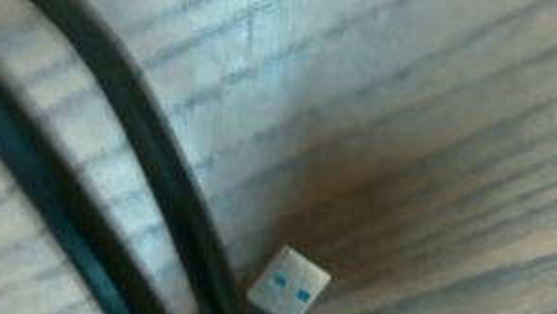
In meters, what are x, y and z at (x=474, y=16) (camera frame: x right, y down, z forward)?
(0.038, -0.027, 0.120)

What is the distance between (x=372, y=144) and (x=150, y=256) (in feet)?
0.166

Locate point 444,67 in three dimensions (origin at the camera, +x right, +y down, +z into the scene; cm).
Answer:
(3.3, -1.7, 12.1)

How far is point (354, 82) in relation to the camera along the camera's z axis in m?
0.122

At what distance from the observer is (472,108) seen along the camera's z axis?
0.121m

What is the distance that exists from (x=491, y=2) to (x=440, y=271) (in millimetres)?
54

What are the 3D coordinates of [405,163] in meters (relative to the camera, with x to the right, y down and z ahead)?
(0.025, 0.001, 0.122)

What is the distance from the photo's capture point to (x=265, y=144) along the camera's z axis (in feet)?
0.404

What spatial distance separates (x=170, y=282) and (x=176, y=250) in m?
0.014

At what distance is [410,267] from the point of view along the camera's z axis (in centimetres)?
12.3

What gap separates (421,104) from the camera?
0.122m

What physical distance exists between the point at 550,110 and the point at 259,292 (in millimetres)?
68

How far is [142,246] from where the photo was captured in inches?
4.92

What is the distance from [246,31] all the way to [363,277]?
5.4 centimetres

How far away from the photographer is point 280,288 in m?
0.123

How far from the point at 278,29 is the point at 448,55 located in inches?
1.33

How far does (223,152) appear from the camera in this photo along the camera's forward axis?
0.124 meters

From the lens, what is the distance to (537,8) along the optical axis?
120 millimetres
